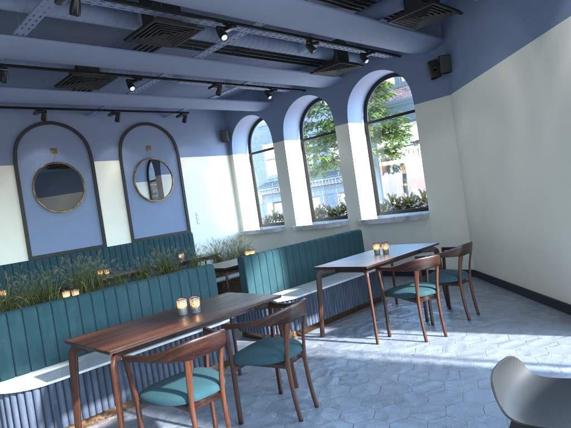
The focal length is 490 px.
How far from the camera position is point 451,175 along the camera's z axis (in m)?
7.33

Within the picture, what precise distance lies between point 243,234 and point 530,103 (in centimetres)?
657

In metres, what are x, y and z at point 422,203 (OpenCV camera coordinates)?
(2.29, -0.17, 8.28)

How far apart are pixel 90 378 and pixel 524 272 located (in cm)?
467

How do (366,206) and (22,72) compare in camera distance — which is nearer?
(22,72)

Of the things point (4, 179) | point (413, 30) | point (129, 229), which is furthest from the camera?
point (129, 229)

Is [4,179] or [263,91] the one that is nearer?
[4,179]

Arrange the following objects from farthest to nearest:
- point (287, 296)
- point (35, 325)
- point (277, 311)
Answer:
point (287, 296) > point (35, 325) > point (277, 311)

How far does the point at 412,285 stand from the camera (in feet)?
16.0

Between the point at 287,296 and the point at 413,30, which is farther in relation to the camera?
the point at 413,30

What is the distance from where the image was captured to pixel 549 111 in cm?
467

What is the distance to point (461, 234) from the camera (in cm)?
733

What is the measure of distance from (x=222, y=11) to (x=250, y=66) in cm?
225

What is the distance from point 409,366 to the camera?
405 cm

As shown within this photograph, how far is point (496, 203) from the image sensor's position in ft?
20.2

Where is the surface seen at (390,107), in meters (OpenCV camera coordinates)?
(1.80, -1.83, 8.49)

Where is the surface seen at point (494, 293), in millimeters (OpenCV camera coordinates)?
(2566, 976, 6077)

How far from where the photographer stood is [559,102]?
449cm

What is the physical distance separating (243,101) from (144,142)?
6.77 feet

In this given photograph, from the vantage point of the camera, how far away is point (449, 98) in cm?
722

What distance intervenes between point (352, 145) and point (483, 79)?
288 centimetres

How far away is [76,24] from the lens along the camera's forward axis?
582cm

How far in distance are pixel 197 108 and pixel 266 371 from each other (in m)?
5.74
